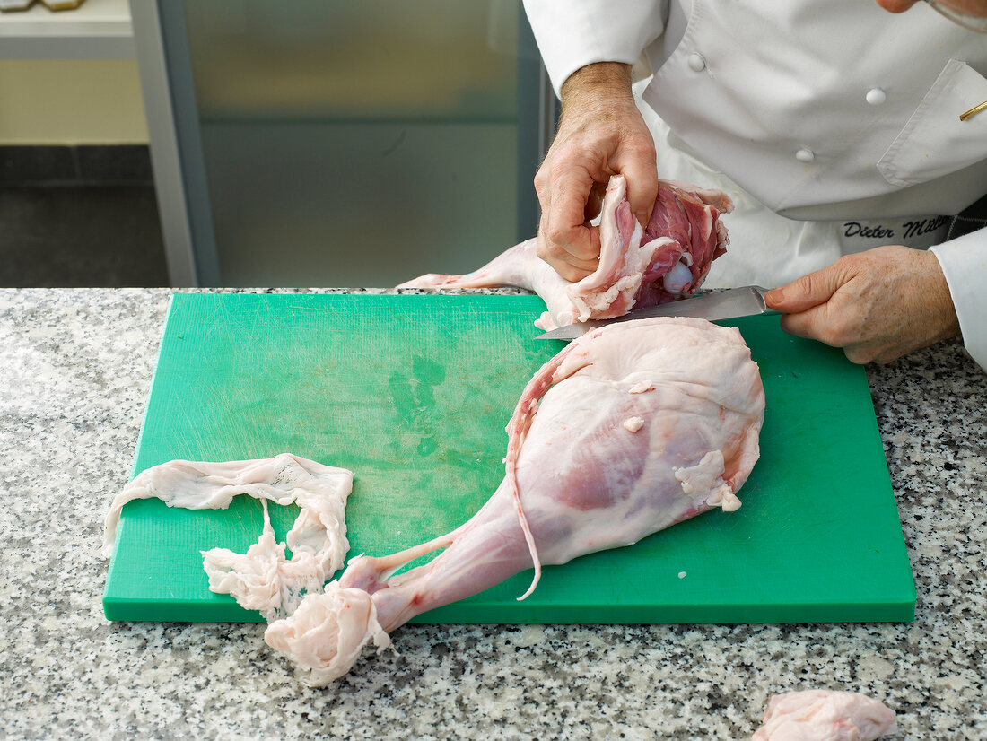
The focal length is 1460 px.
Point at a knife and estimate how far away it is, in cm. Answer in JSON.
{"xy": [681, 309], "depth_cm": 124.3}
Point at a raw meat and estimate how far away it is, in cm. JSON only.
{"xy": [569, 480], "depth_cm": 107.0}
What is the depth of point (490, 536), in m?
1.049
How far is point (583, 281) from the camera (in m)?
1.203
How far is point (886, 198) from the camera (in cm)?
135.2
